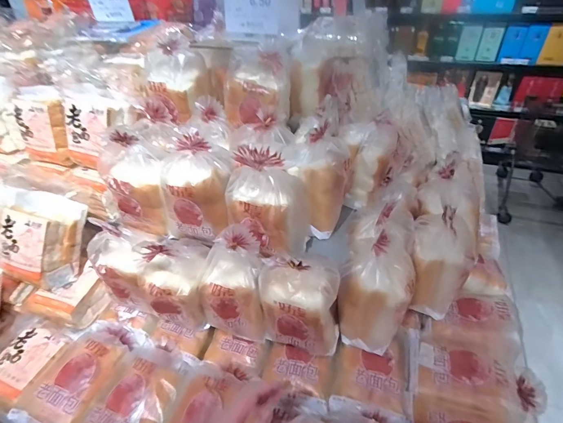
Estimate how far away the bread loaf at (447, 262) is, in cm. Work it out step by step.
Opposite edges: (447, 205), (441, 319)
Real span ≈ 24.5 cm
Span in the image = √((447 − 441)² + (319 − 205)²) = 114 px
Focal length ≈ 330 px
Depth = focal length × real span / span in the image = 330 × 24.5 / 114 = 70.9 cm
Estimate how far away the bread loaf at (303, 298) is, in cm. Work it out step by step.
Opposite edges: (310, 254), (310, 353)
Real span ≈ 18.6 cm
Span in the image = 353 − 254 = 99 px
Depth = focal length × real span / span in the image = 330 × 18.6 / 99 = 62.0 cm
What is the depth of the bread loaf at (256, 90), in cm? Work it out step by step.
Opposite edges: (257, 46), (256, 121)
Real span ≈ 16.3 cm
Span in the image = √((257 − 256)² + (121 − 46)²) = 75 px
Depth = focal length × real span / span in the image = 330 × 16.3 / 75 = 71.7 cm
